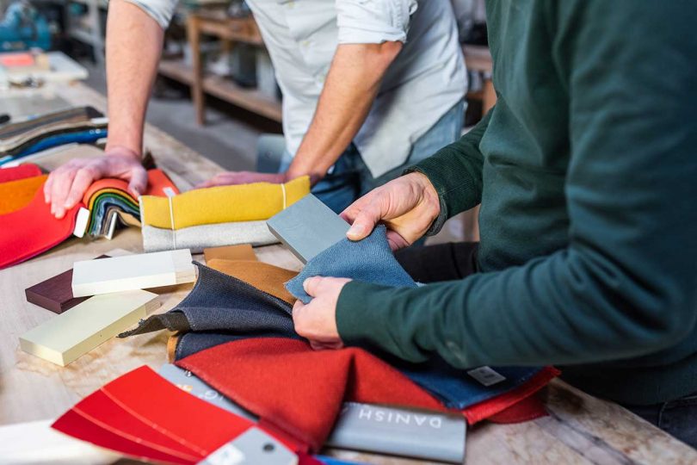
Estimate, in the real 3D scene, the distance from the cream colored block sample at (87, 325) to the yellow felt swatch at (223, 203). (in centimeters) 28
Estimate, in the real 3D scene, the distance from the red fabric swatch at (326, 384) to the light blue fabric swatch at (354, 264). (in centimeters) 19
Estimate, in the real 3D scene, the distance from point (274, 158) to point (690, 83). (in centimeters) 107
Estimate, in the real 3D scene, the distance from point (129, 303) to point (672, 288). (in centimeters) 60
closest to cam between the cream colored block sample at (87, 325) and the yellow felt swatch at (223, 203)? cream colored block sample
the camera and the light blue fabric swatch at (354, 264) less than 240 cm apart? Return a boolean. True
